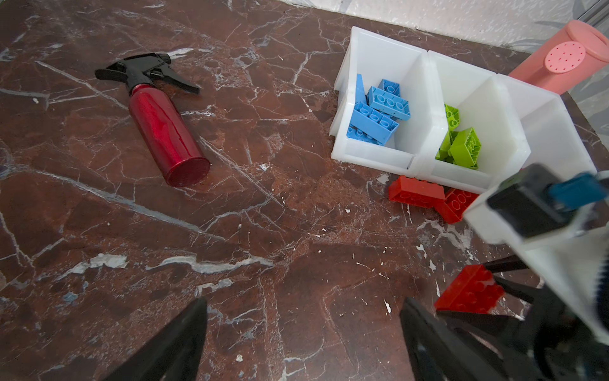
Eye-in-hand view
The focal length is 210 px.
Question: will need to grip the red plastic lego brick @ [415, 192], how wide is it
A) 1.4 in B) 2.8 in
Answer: A

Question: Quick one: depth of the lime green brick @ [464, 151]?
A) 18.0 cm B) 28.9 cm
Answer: B

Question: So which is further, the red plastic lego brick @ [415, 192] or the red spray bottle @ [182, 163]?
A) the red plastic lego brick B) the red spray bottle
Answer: A

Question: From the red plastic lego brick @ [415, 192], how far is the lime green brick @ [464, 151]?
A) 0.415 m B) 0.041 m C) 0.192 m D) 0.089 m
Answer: D

